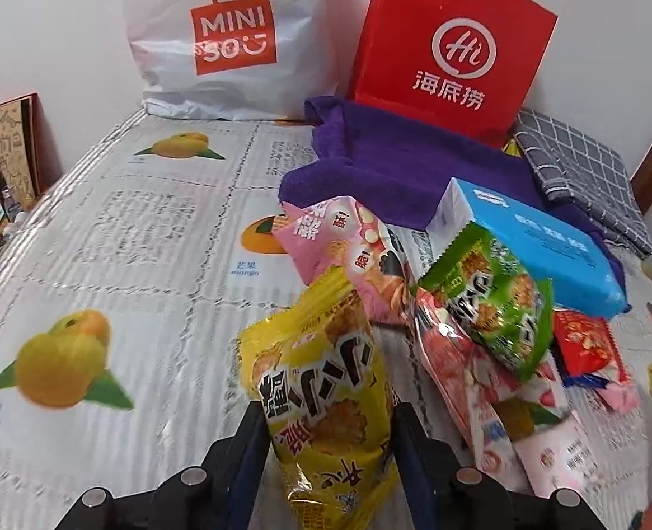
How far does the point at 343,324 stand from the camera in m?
0.087

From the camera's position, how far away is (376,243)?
16.8 cm

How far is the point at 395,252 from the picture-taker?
0.167 m

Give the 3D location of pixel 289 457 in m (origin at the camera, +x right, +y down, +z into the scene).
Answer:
(-0.011, 0.055, 0.088)

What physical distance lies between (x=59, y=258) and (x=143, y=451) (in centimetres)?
15.0

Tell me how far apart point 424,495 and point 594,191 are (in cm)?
56.5

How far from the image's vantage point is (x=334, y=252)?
0.175 m

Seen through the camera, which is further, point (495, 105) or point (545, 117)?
point (545, 117)

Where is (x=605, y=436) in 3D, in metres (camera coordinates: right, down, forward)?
(0.199, 0.110, 0.160)

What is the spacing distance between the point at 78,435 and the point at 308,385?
0.117m

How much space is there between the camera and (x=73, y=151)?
0.511m

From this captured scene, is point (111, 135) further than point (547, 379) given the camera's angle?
Yes

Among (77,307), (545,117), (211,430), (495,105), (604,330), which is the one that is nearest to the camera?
(211,430)

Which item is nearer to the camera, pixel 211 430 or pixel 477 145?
pixel 211 430

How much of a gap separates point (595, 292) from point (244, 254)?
24.5 cm

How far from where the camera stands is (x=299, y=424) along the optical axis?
0.086 m

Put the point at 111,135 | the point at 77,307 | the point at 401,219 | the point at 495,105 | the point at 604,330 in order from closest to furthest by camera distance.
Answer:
the point at 77,307 < the point at 604,330 < the point at 401,219 < the point at 111,135 < the point at 495,105

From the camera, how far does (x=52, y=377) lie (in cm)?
12.5

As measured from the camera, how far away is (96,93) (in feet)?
1.458

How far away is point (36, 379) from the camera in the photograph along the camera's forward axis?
121mm

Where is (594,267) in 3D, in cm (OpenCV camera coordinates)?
(20.0, -0.8, 20.1)

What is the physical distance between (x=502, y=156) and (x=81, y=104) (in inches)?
26.97

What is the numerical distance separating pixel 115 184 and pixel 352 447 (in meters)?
0.274
